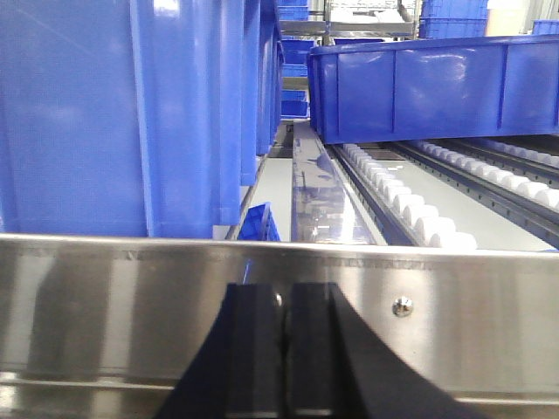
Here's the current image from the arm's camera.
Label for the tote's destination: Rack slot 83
(1) What's the distance to pixel 466,187 from the camera position, in cm? A rough figure will do.
Solution: 57cm.
(2) Find the distance between the large blue plastic bin located at 437,87 and the camera. (in cm) A rough figure will do.
Solution: 76cm.
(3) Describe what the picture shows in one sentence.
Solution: Blue plastic bins sit on and around a metal frame with rows of white rollers, with a dark gripper blurred at the bottom of the view.
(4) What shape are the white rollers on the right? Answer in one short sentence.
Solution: They are round, like little wheels.
(5) When you look at this photo, can you tell me which of the two, pixel 244,305 or pixel 206,257, is positioned farther away from the camera that took it?
Solution: Pixel 206,257.
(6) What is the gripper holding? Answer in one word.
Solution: Nothing.
(7) At what distance from the camera does pixel 366,314 appear, in cm? A rough figure will do.
Solution: 20cm.
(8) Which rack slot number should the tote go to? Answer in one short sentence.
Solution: It should go to rack slot 83.
